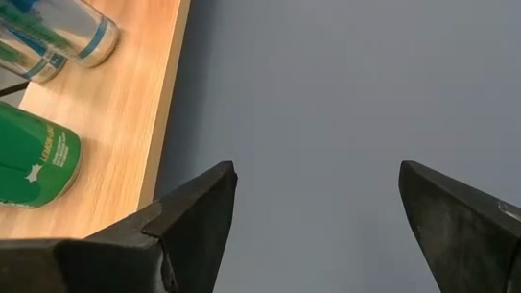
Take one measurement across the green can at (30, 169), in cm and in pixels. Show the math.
Actual size: about 7.0 cm
Opposite edges: (30, 113), (30, 207)
Size in pixels = 207 - 113 = 94 px
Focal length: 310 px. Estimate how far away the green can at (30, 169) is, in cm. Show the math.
Depth = focal length * actual size / size in pixels = 310 * 7.0 / 94 = 23.1 cm
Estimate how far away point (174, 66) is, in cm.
27.1
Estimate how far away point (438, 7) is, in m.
0.232
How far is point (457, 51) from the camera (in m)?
0.211
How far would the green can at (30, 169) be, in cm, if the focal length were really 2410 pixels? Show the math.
Depth = focal length * actual size / size in pixels = 2410 * 7.0 / 94 = 179.5 cm
